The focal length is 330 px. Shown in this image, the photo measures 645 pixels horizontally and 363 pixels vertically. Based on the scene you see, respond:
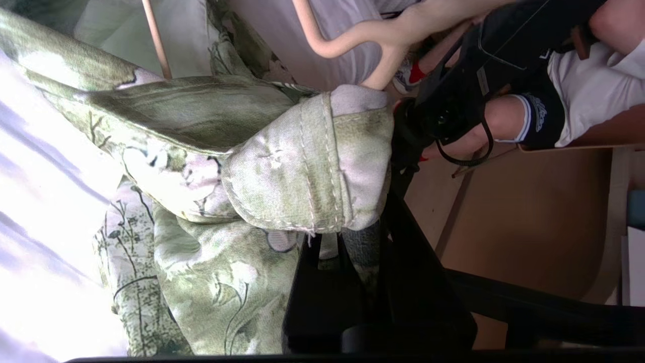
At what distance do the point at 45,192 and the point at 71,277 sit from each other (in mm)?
78

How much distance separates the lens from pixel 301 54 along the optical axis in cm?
46.1

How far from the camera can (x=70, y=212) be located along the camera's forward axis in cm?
29.4

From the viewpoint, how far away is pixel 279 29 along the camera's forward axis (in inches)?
17.04

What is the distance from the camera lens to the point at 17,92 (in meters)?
0.284

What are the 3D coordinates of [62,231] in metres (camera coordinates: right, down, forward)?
(-0.230, 0.040, 0.289)

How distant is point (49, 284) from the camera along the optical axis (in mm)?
279

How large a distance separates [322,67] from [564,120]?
3.027 ft

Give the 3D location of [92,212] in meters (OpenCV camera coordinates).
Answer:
(-0.213, 0.025, 0.302)

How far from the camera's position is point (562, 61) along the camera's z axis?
98.5 cm

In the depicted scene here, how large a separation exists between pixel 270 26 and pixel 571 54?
39.77 inches

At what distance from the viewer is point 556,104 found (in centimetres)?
98.8

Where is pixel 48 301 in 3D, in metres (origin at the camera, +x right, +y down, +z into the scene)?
(-0.233, 0.099, 0.278)

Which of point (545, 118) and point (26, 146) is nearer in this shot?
point (26, 146)

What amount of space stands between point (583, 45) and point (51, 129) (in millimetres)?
1025

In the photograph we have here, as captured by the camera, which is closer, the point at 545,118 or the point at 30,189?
the point at 30,189

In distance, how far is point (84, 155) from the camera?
30.5 centimetres

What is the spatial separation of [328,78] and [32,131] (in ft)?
1.178

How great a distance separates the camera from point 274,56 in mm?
416

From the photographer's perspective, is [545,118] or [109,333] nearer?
[109,333]

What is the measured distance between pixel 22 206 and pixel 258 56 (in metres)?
0.277
